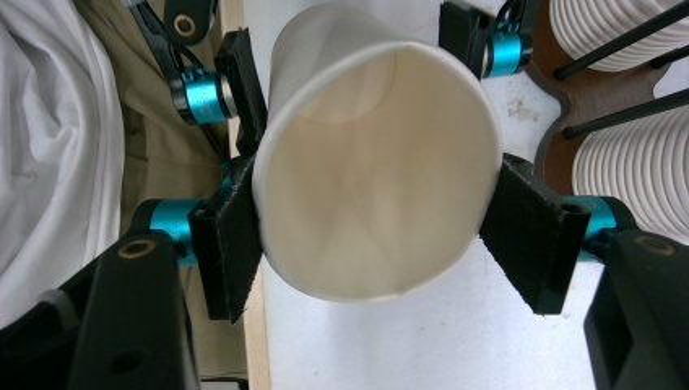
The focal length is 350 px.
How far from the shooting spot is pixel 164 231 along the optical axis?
0.247ft

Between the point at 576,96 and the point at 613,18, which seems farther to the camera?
the point at 576,96

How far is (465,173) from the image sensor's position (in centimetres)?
9.9

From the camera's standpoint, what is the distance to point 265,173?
0.078 metres

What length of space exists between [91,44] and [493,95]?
0.301 meters

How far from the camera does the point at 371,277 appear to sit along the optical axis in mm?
106

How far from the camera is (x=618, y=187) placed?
18.4 centimetres

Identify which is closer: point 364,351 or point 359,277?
point 359,277

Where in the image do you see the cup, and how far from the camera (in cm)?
[374,171], 14.3 cm

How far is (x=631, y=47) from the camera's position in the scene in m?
0.191

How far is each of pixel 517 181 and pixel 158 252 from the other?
79 mm

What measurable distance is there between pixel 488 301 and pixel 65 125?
12.12 inches

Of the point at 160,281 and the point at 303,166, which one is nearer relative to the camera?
the point at 160,281

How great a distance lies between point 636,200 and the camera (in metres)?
0.174

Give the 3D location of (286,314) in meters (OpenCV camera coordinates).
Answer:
(-0.036, 0.075, 0.221)

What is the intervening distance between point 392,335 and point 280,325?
2.78 inches

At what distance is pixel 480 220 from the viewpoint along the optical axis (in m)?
0.098

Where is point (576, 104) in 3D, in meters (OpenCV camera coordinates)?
(0.147, -0.057, 0.222)
